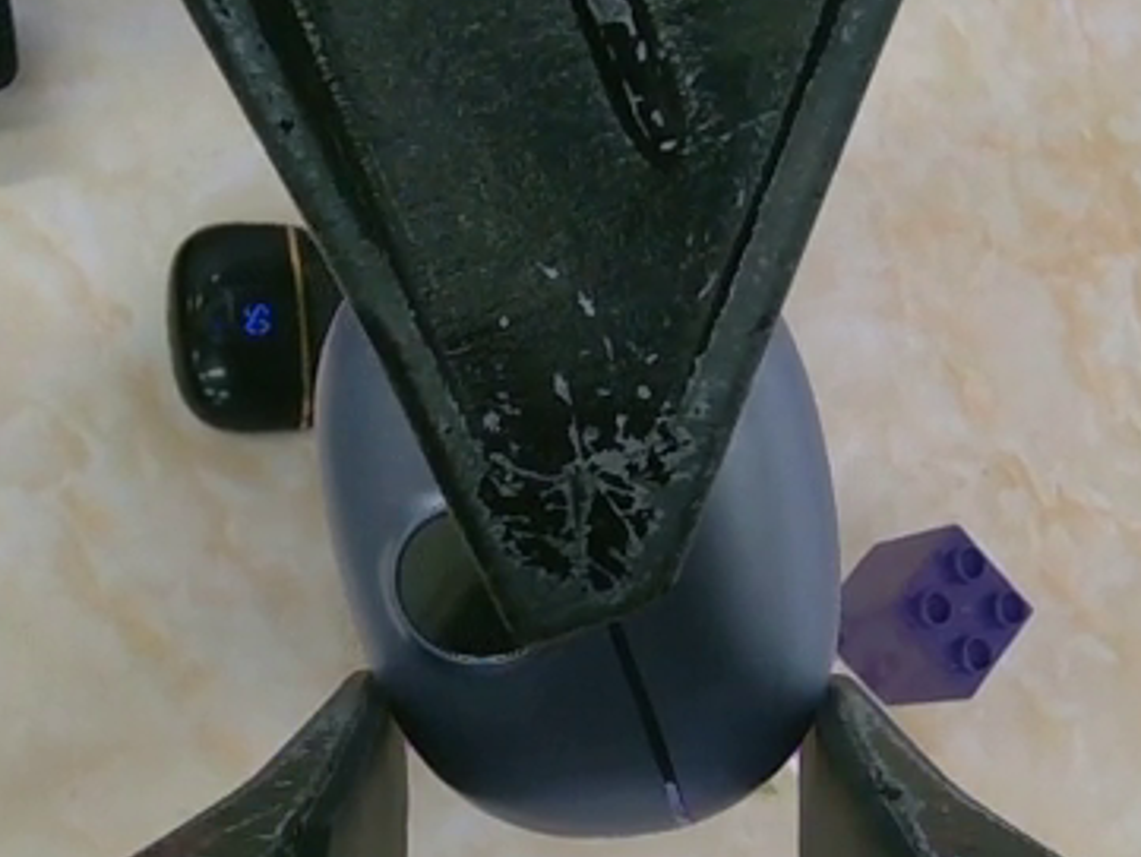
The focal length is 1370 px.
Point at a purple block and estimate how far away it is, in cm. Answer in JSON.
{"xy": [933, 615], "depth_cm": 33.7}
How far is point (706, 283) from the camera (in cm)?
9.2
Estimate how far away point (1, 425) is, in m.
0.327
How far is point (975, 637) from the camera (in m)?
0.337
